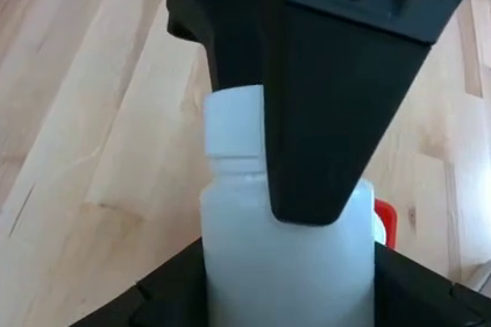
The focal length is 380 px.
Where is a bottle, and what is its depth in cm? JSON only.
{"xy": [290, 271], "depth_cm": 7.9}
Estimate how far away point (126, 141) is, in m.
0.286
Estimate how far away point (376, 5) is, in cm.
6.0
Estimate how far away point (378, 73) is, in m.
0.063
